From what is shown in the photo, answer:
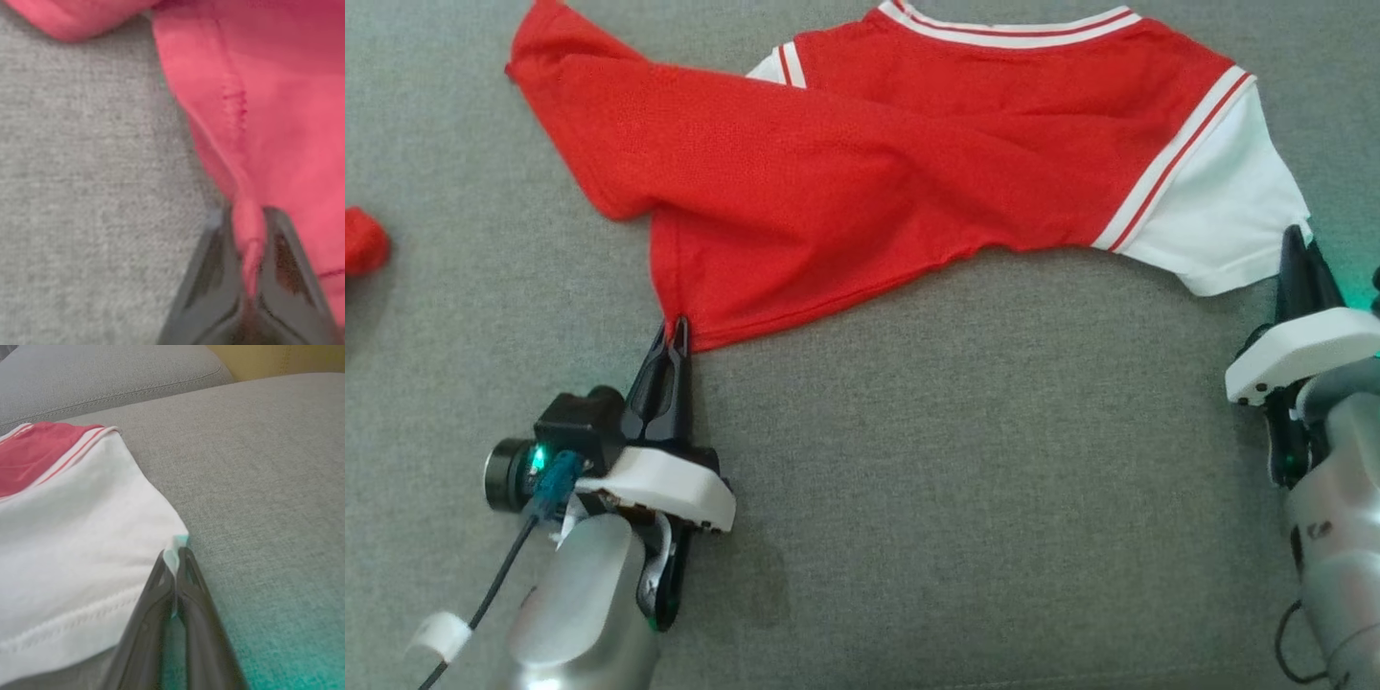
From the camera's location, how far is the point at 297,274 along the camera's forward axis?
85mm

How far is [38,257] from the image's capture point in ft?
0.331

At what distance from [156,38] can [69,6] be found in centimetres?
2.5

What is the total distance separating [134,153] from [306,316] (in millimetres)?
57

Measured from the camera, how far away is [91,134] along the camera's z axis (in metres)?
0.124

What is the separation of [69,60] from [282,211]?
0.241 ft

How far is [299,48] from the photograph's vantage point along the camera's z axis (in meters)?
0.138

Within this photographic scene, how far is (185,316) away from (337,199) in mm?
44

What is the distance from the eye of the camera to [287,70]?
5.35 inches

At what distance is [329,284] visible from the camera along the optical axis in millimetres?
95

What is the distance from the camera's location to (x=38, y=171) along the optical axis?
11.6cm

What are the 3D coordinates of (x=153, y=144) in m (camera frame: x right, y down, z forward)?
(-0.004, -0.006, 0.122)

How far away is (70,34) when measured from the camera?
0.487 ft

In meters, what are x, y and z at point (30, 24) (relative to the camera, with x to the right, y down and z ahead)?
(-0.037, -0.040, 0.155)

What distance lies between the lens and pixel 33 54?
0.473ft

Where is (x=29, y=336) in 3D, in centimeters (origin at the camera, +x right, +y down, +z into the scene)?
(-2.2, 2.6, 9.1)
